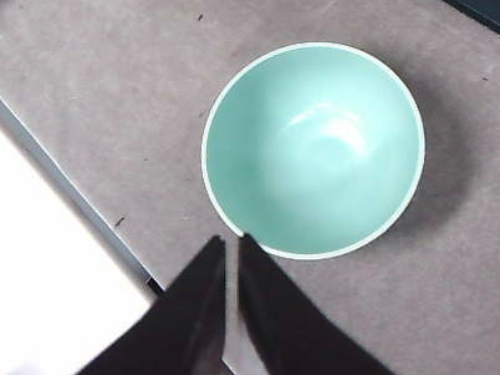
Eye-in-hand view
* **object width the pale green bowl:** 0.12 m
